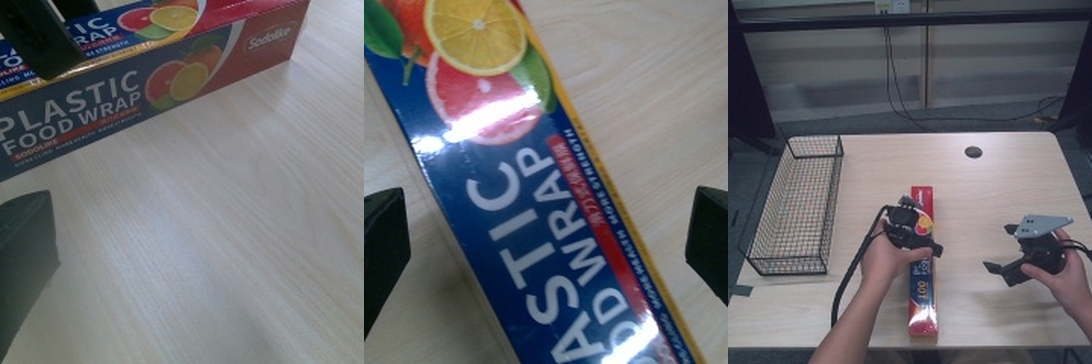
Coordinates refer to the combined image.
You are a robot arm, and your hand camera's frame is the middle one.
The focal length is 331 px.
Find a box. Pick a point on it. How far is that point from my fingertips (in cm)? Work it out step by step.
Where the fingertips would meet: at (544, 203), depth ≈ 11.4 cm
Box: at (536, 205), depth ≈ 9.1 cm
Forward = object depth - fingertip depth = 9.1 - 11.4 = -2.3 cm
Right of the fingertips ≈ -0.4 cm
Down from the fingertips ≈ -0.1 cm
Distance = √(forward² + right² + down²) = √((-2.3)² + (-0.4)² + (-0.1)²) = 2.3 cm
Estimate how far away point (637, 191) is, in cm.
16.5
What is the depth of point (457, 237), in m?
0.085
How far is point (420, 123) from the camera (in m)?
0.087
